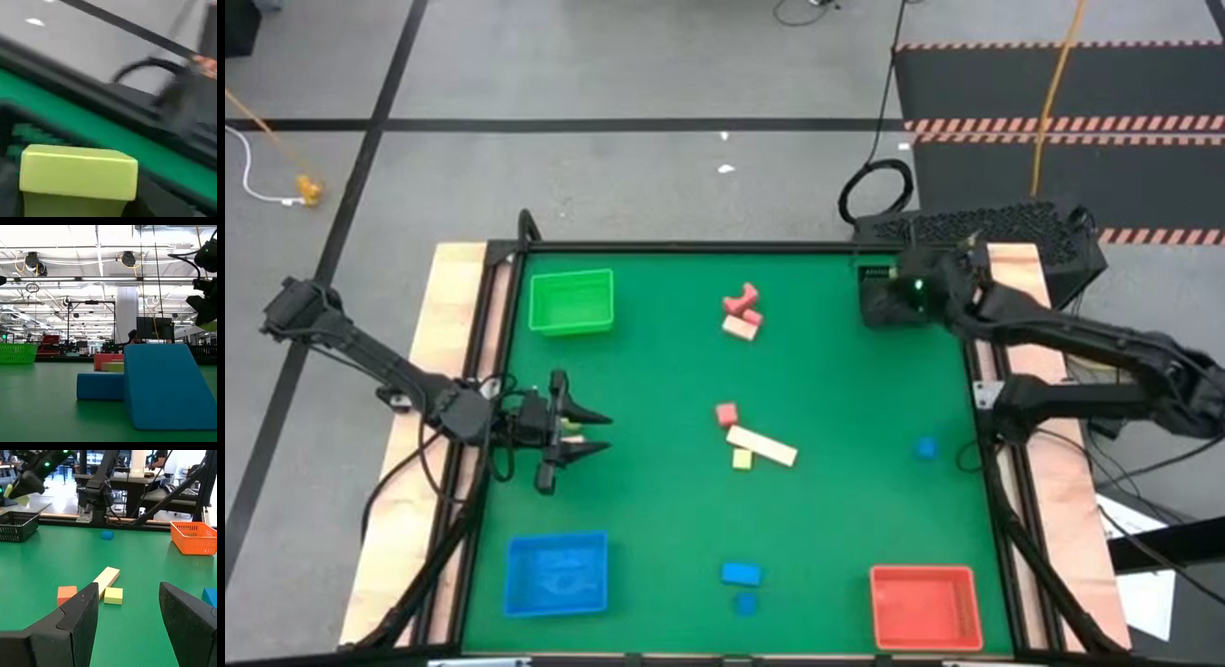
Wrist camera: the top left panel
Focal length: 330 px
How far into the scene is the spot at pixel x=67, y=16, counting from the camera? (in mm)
Depth: 1523 mm.
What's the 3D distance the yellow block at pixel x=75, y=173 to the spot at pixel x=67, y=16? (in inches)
About 59.5 in, straight-line.
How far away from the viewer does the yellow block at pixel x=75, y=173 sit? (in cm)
Somewhere near 8.5 cm.
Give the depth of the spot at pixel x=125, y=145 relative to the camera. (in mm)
276 mm or so.
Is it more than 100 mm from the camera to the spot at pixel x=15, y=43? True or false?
True
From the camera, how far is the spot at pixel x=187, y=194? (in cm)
About 22.1 cm from the camera.
